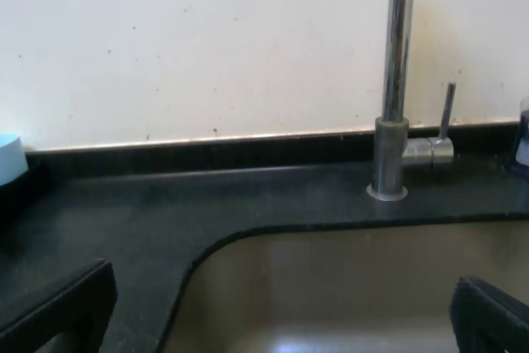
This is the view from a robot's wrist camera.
Determine if the end effector, advanced 70 cm along its pointing direction, would still be short of the faucet. Return a boolean.
=> False
Sideways adjustment for the faucet?
=> 12.5 cm right
